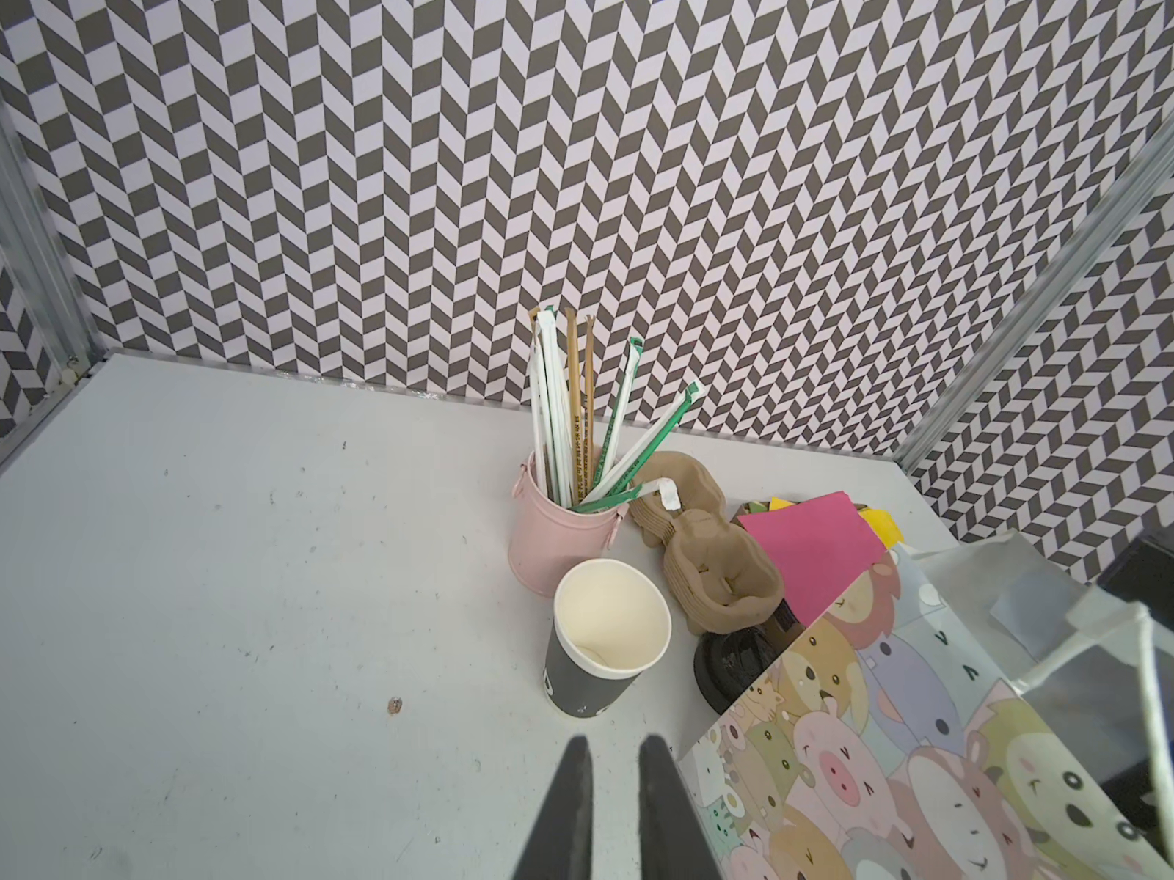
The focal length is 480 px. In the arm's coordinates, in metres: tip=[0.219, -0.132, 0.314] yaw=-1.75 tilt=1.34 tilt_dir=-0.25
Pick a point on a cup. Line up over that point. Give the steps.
Cup: at (607, 643)
Going straight down, the gripper lands: below the image
Error right in the image: about 0.082 m
Error up in the image: about 0.190 m
Image right, in the arm's axes = (cos(yaw), sin(yaw)) = (cos(-1.75), sin(-1.75)) = (-0.178, -0.984)
Image up, in the arm's axes = (-sin(yaw), cos(yaw)) = (0.984, -0.178)
Move = error right * image right + error up * image up = 0.082 * (-0.178, -0.984) + 0.190 * (0.984, -0.178) = (0.172, -0.115) m
New position = tip + move = (0.219, -0.132) + (0.172, -0.115) = (0.391, -0.247) m
Length of the move = sqrt(0.172^2 + (-0.115)^2) = 0.207 m
Lined up to begin with (within 0.02 m)? 0.207 >= 0.02, so no
